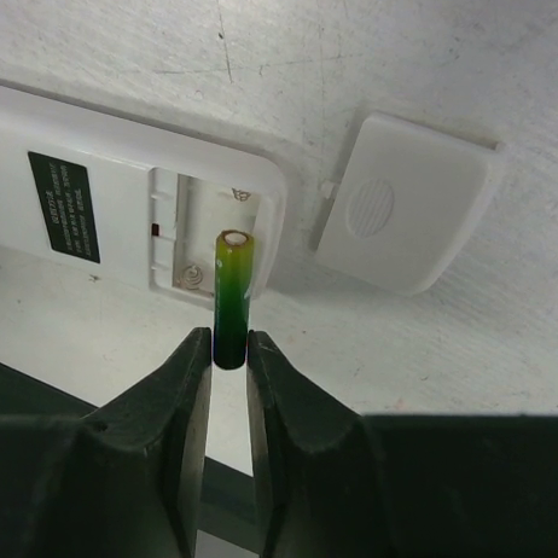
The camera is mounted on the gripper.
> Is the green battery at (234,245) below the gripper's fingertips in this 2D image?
No.
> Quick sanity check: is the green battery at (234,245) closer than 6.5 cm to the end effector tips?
Yes.
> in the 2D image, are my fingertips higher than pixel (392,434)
Yes.
